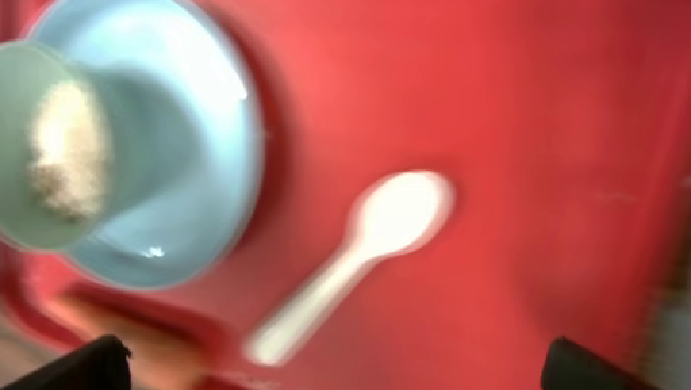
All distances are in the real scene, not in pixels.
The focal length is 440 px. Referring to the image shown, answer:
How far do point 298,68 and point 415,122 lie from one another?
74mm

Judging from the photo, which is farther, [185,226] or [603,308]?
[185,226]

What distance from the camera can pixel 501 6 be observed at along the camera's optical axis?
0.709 feet

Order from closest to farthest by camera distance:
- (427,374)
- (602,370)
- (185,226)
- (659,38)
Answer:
(602,370) → (659,38) → (427,374) → (185,226)

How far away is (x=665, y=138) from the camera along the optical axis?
0.649 feet

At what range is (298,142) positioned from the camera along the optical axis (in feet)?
0.839

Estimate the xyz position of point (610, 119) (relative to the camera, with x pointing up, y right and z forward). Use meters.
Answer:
(0.036, 0.125, 0.209)

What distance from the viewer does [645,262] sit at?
204 millimetres

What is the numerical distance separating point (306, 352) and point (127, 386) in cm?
18.7

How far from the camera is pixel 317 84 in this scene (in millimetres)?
248

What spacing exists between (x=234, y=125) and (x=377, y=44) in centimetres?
9.4

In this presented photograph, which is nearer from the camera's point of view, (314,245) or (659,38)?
(659,38)

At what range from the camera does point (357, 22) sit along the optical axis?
23.7 centimetres

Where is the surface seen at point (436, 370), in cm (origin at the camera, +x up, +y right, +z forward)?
(-10.0, 5.2, 25.1)

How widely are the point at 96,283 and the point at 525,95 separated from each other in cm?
30.8

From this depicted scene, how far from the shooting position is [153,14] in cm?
25.8

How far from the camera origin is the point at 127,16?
26.4 centimetres

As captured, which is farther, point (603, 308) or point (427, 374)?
point (427, 374)

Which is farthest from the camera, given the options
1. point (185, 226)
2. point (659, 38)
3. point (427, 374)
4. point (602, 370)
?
point (185, 226)

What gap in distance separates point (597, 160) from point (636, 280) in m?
0.059

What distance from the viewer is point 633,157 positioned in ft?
0.684

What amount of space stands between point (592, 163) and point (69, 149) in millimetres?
307

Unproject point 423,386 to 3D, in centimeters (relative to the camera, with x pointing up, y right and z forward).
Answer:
(-11.1, 4.5, 25.4)
